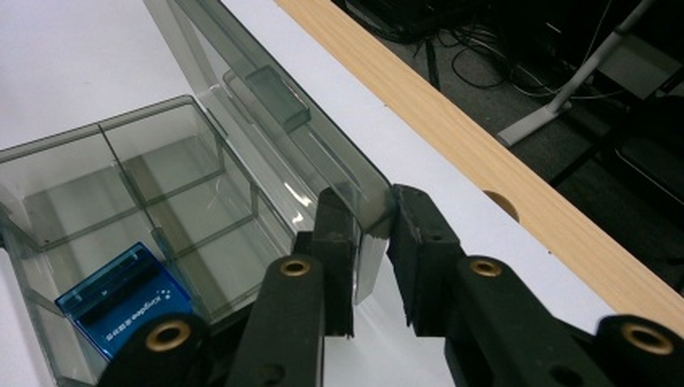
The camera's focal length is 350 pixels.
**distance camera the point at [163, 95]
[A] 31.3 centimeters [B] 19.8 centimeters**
[A]

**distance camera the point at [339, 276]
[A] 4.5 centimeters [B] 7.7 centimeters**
[B]

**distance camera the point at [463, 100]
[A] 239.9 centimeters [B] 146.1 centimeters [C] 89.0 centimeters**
[B]

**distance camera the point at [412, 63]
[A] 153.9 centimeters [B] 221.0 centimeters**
[A]

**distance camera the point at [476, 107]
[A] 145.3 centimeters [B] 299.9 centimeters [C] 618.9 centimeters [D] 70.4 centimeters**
[A]

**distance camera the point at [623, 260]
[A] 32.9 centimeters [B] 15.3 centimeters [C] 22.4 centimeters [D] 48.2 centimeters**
[A]

